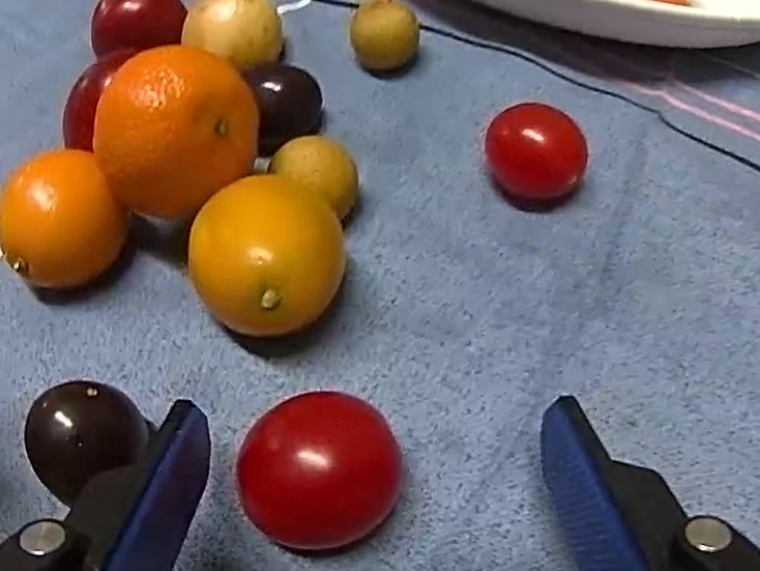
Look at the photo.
Prompt: If the arm adds an item to the left end of the row formed by the orange at (177, 120) and the cherry tomato at (321, 466), which one does it go next to, the orange at (177, 120) or the cherry tomato at (321, 466)?
A: the orange B: the cherry tomato
Response: A: the orange

Prompt: Sweeping your gaze up the frame from its lower edge, which would you notice first, the orange at (177, 120) or the cherry tomato at (321, 466)?
A: the cherry tomato B: the orange
Response: A: the cherry tomato

Prompt: If you tore the picture into two strips with a vertical tear separating the cherry tomato at (321, 466) from the orange at (177, 120), which strip would the cherry tomato at (321, 466) be on, the right or left strip?
A: left B: right
Response: B: right

Prompt: Suppose the image is a map with north at the top. Is the cherry tomato at (321, 466) north of the orange at (177, 120)?
A: yes B: no
Response: B: no

